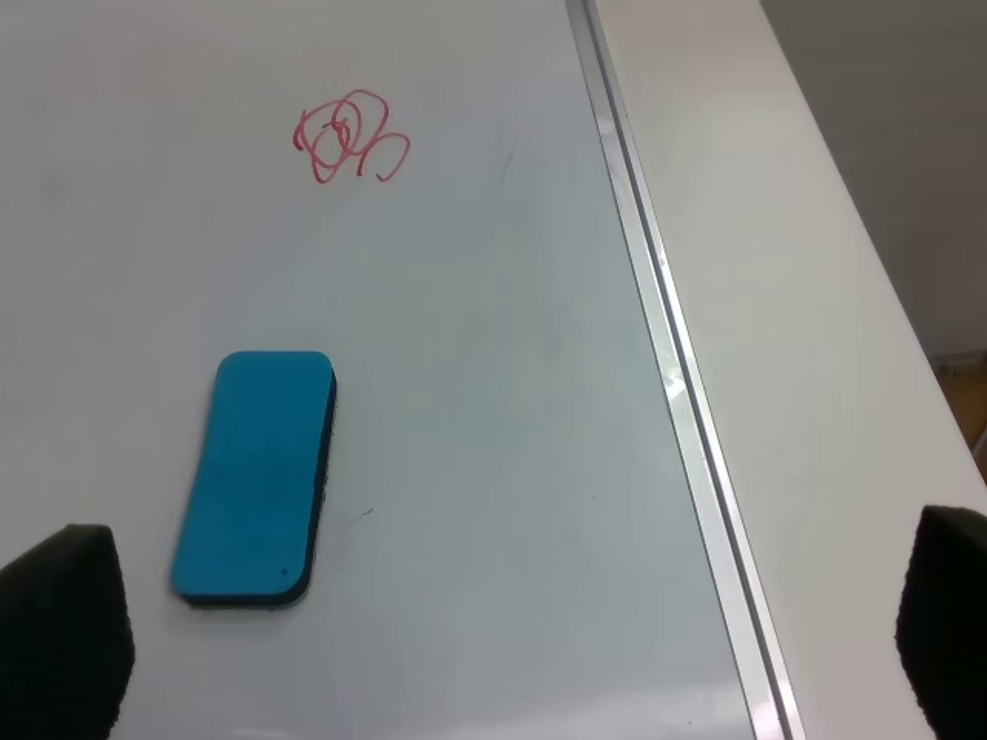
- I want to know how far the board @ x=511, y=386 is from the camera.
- 45.3 centimetres
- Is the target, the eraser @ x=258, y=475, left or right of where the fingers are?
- Left
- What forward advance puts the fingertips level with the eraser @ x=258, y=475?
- 26.1 centimetres
